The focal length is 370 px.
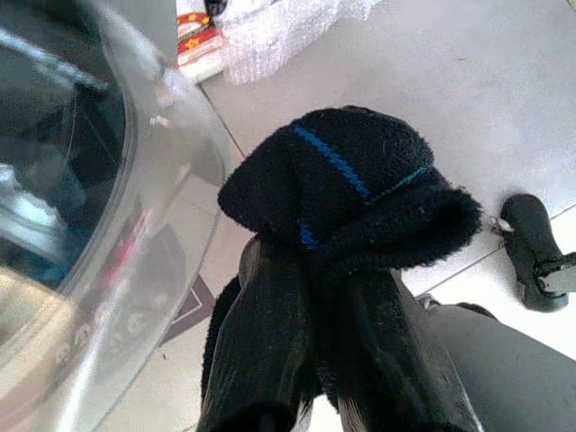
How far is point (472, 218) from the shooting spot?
63mm

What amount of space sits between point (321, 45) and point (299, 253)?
603mm

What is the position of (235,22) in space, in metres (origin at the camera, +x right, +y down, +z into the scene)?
(-0.056, -0.190, 0.362)

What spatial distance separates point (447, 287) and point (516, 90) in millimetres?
348

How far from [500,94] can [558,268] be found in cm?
29.4

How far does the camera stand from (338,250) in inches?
2.74

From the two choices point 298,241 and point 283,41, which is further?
point 283,41

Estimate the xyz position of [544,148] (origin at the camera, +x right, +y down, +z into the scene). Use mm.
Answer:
(422, -108, 605)

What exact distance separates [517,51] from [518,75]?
0.124 feet

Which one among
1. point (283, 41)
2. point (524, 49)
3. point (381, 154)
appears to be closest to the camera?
point (381, 154)

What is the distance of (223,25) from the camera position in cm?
35.5

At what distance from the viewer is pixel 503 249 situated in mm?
615

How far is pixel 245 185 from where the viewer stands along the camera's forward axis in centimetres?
9.0

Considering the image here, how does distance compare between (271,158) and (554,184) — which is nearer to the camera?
(271,158)

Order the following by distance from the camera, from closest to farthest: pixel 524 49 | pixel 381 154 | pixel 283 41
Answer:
pixel 381 154
pixel 283 41
pixel 524 49

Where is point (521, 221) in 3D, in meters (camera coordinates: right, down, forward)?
(0.383, 0.014, 0.604)

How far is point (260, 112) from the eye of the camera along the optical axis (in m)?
0.612

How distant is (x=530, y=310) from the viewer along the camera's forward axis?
60.4 cm

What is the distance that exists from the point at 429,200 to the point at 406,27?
641 millimetres

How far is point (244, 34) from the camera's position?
390 mm

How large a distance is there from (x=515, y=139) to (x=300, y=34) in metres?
0.406

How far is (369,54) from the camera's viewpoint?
60.6 cm

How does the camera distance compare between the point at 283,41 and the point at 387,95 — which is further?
the point at 387,95
